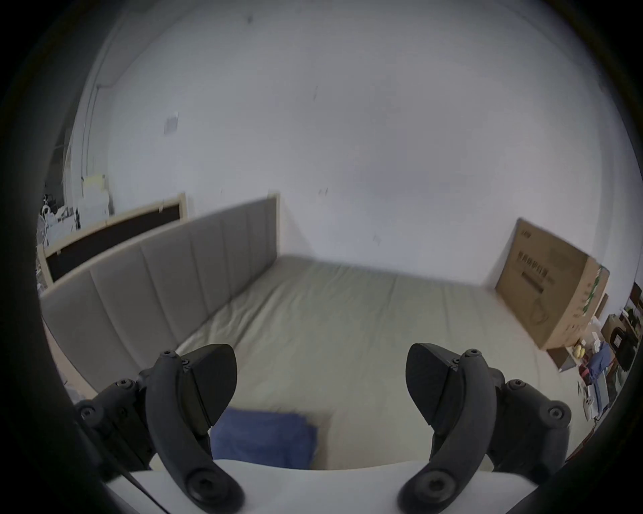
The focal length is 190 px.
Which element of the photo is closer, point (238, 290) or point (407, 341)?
point (407, 341)

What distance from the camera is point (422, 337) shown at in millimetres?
599

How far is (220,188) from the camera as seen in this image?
115.4 cm

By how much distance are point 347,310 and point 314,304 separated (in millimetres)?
132

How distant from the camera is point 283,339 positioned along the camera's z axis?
1.898 ft

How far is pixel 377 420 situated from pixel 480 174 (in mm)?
1200

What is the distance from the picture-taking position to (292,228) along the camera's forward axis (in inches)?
45.02

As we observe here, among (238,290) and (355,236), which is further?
(355,236)

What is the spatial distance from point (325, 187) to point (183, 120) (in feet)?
4.433

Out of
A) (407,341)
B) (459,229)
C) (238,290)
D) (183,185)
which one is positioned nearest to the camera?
(407,341)

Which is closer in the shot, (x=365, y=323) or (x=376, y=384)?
(x=376, y=384)

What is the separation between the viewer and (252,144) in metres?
0.986

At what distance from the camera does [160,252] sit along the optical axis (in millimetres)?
389

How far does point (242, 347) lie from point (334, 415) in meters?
0.339

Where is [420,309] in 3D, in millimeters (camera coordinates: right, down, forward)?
(435, 230, 749)

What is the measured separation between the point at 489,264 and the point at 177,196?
7.429 feet

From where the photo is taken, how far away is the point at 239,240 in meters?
0.752

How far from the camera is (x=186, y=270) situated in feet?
1.603

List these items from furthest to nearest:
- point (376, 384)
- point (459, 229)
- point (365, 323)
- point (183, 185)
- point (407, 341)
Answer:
point (183, 185)
point (459, 229)
point (365, 323)
point (407, 341)
point (376, 384)

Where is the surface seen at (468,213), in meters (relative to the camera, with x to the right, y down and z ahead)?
(0.823, -0.246, 0.845)

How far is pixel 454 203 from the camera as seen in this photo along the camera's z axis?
2.792 ft

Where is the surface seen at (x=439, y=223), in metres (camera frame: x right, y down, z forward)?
(0.653, -0.191, 0.914)

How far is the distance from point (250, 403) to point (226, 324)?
1.046 ft
